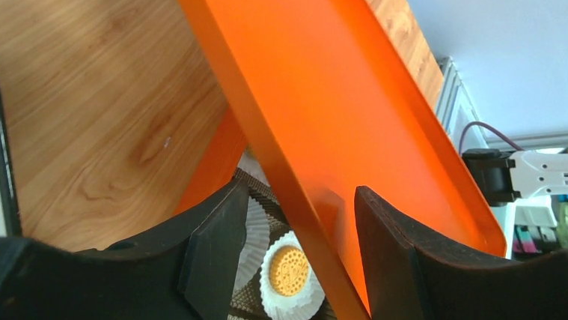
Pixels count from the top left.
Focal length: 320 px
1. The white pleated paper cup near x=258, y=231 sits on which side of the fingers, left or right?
Left
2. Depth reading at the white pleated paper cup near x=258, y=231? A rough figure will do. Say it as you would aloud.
Three hundred four millimetres
